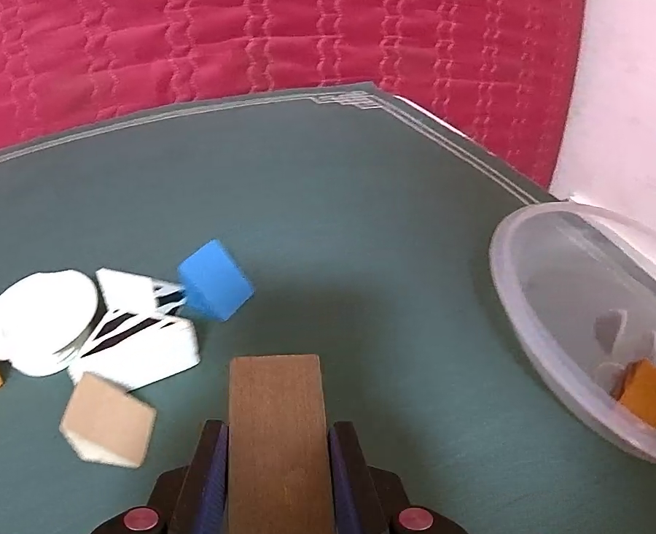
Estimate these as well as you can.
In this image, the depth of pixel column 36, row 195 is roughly 33.3 centimeters.
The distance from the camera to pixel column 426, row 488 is 16.7 centimeters.
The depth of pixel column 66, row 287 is 21.1 centimeters.
